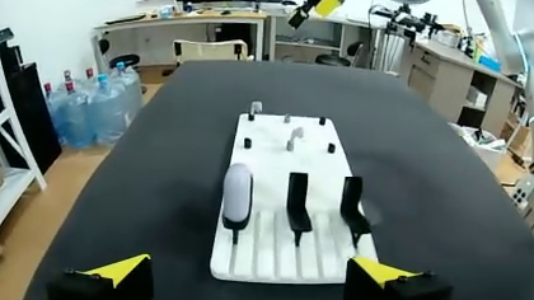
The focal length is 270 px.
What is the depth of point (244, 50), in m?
1.52
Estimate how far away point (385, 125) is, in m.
0.46
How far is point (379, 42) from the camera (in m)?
2.17
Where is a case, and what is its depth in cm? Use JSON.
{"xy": [235, 196], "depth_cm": 23.7}
